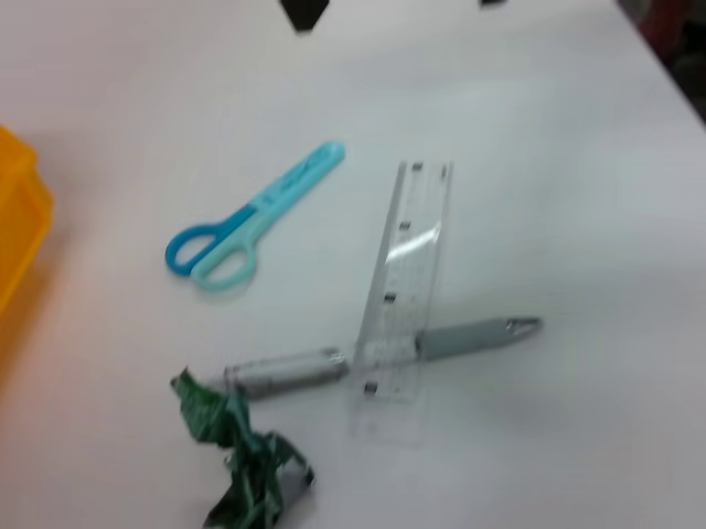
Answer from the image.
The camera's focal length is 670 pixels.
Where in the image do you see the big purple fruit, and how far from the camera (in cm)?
This photo doesn't show any big purple fruit.
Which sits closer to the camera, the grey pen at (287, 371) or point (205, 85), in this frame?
the grey pen at (287, 371)
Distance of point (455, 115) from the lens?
39.9 centimeters
